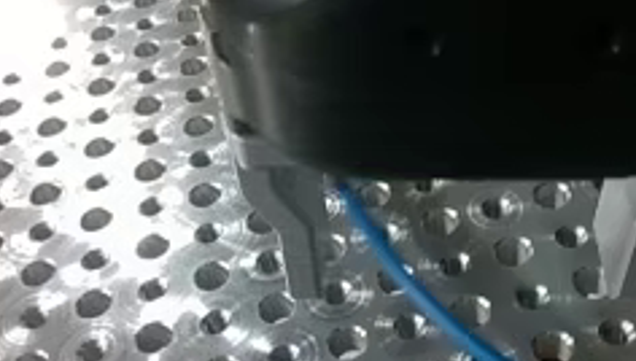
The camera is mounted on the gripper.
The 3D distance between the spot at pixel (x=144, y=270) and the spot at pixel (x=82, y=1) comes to 13.0 cm.
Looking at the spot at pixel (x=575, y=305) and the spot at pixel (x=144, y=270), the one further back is the spot at pixel (x=144, y=270).
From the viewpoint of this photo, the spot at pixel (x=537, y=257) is 18.4 cm away.
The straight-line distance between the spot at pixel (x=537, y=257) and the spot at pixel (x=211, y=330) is 7.7 cm.
